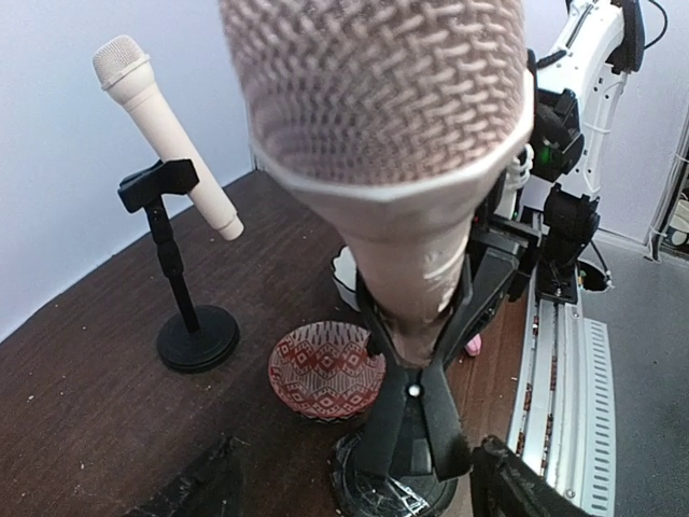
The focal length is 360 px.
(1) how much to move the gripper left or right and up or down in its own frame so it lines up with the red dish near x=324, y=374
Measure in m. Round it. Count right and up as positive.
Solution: (-0.04, -0.17)
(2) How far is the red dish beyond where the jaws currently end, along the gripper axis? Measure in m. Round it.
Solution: 0.23
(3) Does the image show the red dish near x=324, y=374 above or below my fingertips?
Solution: above
